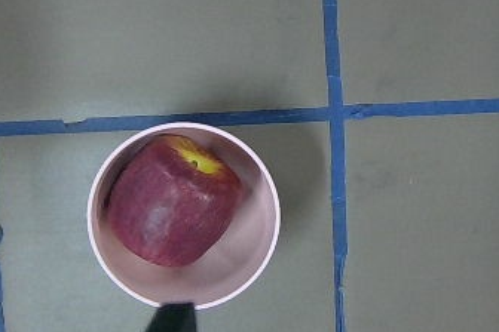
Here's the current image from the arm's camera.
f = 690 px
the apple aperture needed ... 8 centimeters.
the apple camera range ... 44 centimeters.
